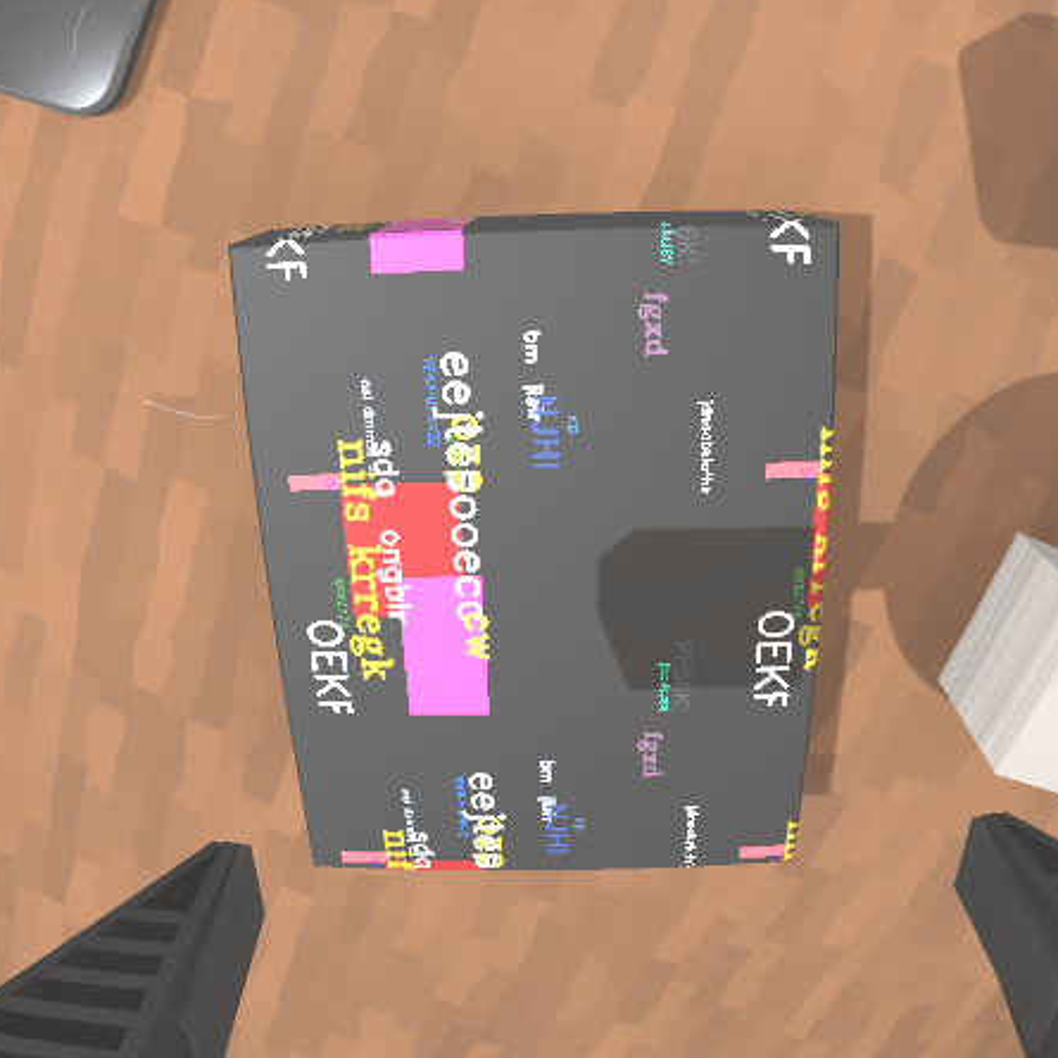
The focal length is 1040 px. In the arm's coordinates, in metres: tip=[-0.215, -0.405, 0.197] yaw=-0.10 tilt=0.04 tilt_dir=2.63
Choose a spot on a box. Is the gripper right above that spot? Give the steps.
Box: pixel (545, 529)
Where the gripper would land: (597, 558)
Gap right in the image ≈ -0.011 m
Gap up in the image ≈ 0.006 m
Image right, in the arm's axes = (cos(yaw), sin(yaw)) = (cos(-0.10), sin(-0.10)) = (0.995, -0.100)
Image up, in the arm's axes = (-sin(yaw), cos(yaw)) = (0.100, 0.995)
Move = gap right * image right + gap up * image up = -0.011 * (0.995, -0.100) + 0.006 * (0.100, 0.995) = (-0.010, 0.007) m
Goal = tip + move = (-0.215, -0.405) + (-0.010, 0.007) = (-0.225, -0.398) m
Distance to move = sqrt((-0.010)^2 + 0.007^2) = 0.012 m
Lined up (within 0.02 m)? 0.012 < 0.02, so yes
